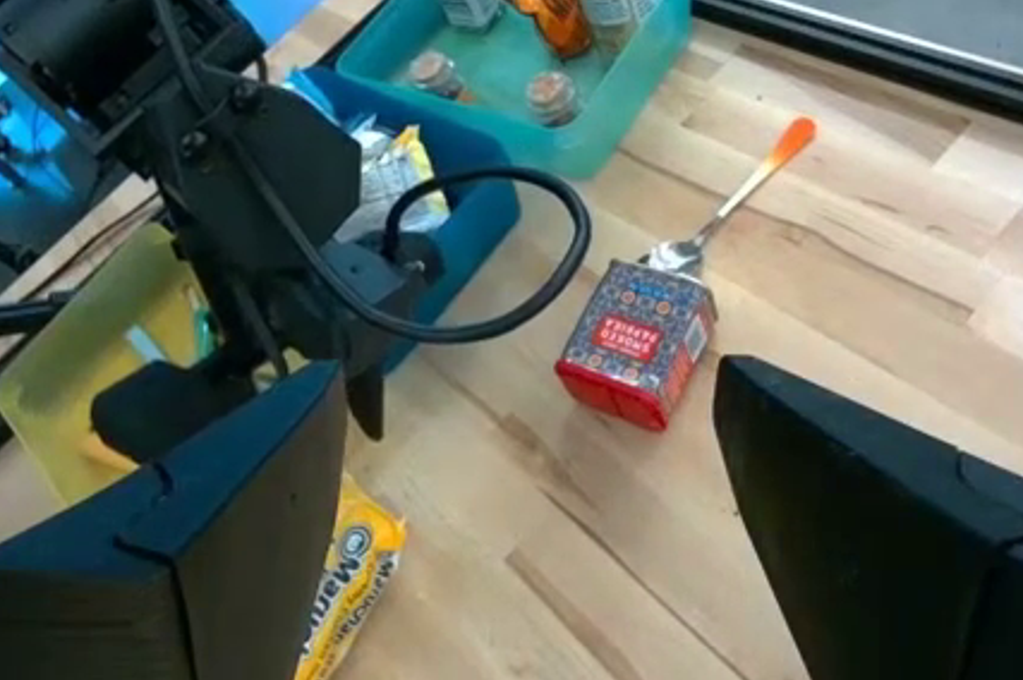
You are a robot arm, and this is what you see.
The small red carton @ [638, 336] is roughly 2.7 in across.
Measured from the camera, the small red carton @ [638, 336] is 17.5 in away.
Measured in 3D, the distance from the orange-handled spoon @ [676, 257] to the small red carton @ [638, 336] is 3.3 in.
